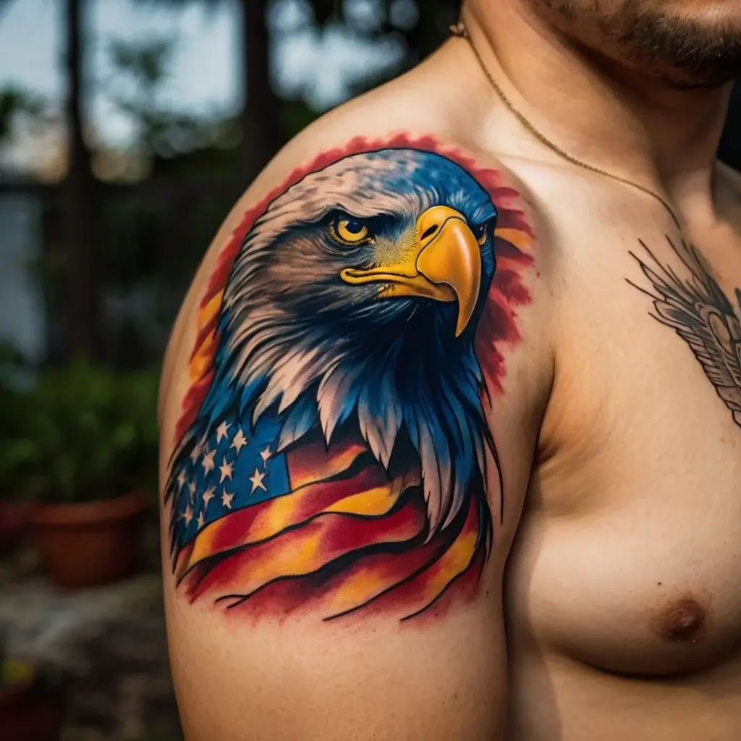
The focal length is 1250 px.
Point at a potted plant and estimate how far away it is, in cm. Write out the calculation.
Position in the image: (90, 470)
Edge pixels: (86, 586), (92, 366)
Size in the image = sqrt((92 - 86)^2 + (586 - 366)^2) = 220 px
Real size ≈ 46.5 cm
Distance from the camera = focal length * real size / size in the image = 1250 * 46.5 / 220 = 264.2 cm
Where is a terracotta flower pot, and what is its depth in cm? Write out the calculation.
Position in the image: (90, 539)
Edge pixels: (39, 550), (143, 529)
Size in the image = sqrt((143 - 39)^2 + (550 - 529)^2) = 106 px
Real size ≈ 21.8 cm
Distance from the camera = focal length * real size / size in the image = 1250 * 21.8 / 106 = 257.1 cm
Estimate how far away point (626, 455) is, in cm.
90.1
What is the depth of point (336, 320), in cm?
87.2
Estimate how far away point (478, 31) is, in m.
1.066
